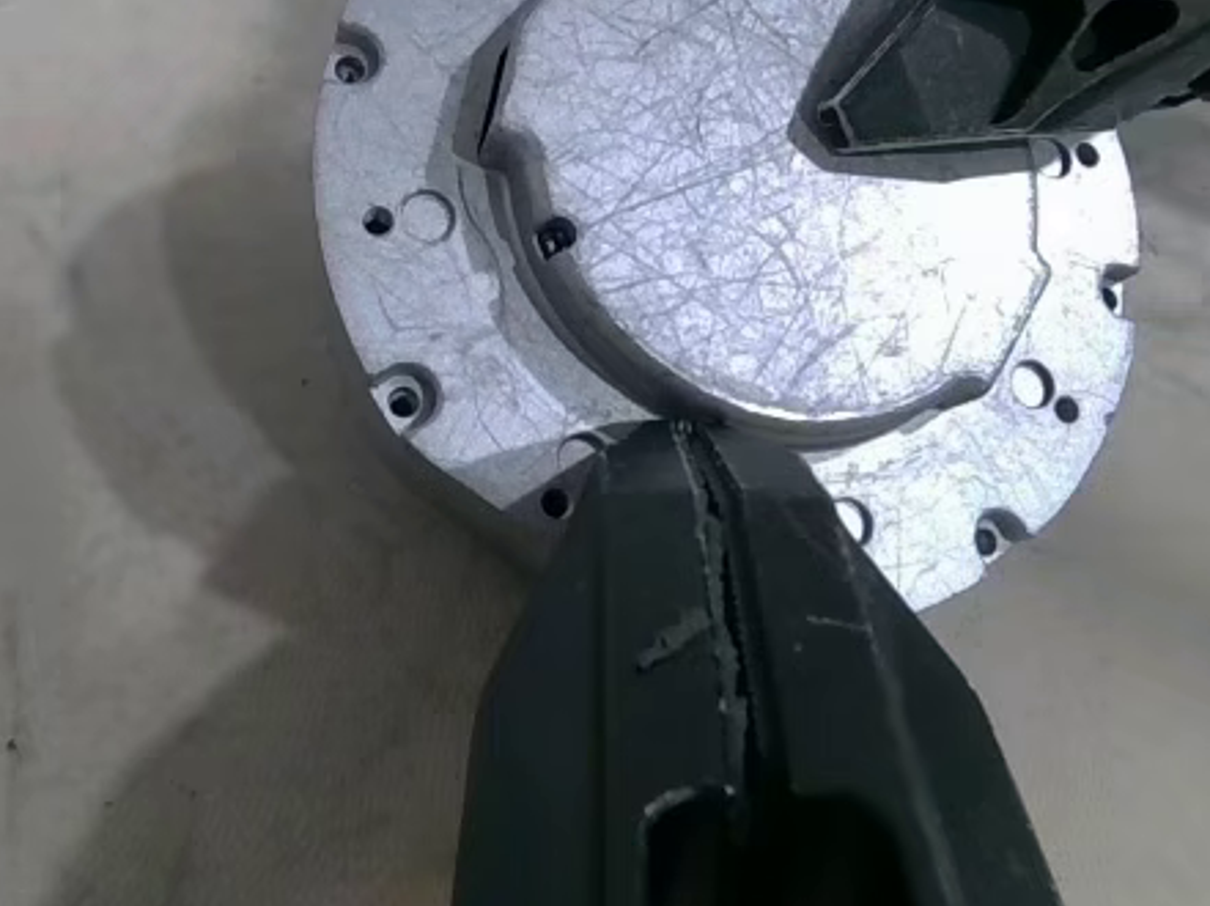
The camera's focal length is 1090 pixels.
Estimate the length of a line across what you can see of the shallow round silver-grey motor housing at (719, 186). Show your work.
Physical span ≈ 9.1 cm
Edge pixels: (320, 122), (1136, 253)
Apparent span = √((1136 − 320)² + (253 − 122)²) = 826 px
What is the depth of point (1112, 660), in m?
0.140
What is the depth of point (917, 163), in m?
0.115
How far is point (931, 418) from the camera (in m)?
0.109
